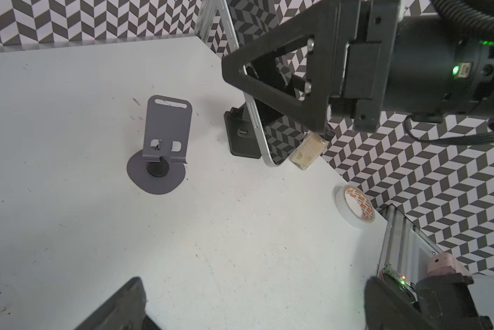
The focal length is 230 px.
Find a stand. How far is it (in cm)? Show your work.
Position in the image: (165, 139)
Edges: (152, 194), (169, 97)
Apparent size = √((169 - 152)² + (194 - 97)²) = 98 px
Actual size ≈ 13.9 cm
Distance = focal length · actual size / apparent size = 230 · 13.9 / 98 = 32.6 cm
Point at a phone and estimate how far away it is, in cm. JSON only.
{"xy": [243, 14], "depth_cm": 17.0}
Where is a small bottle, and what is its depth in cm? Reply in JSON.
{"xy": [310, 152], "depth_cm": 51.1}
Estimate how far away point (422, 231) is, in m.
0.61
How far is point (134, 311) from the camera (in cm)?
8.7
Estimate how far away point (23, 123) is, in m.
0.33
